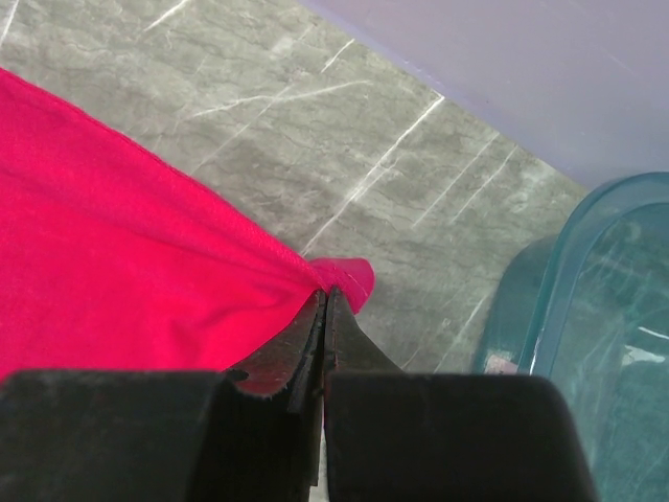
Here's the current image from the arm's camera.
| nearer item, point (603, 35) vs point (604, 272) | point (603, 35) |
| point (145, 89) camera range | 22.6 cm |
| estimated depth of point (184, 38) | 23.2 cm |
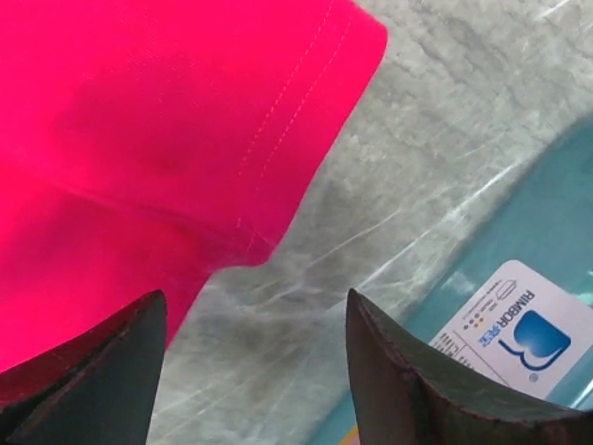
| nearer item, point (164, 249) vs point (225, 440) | point (164, 249) |
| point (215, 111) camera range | 13.2 cm |
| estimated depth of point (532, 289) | 17.5 cm |
